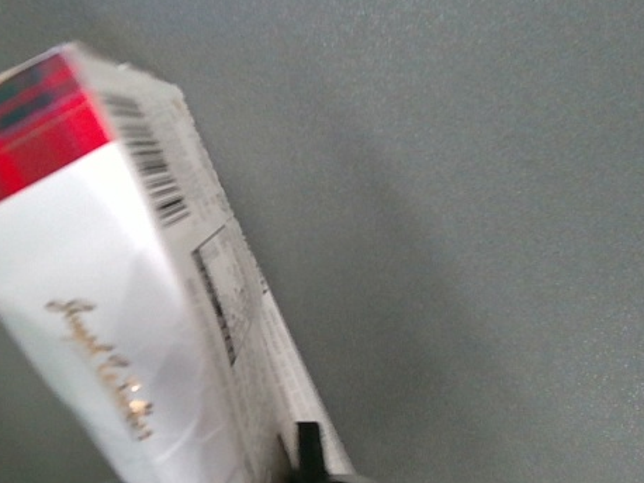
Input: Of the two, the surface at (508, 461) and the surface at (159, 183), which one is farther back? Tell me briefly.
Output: Probably the surface at (508, 461).
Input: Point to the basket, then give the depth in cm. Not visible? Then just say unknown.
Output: unknown
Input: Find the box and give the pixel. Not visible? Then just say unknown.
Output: (103, 333)
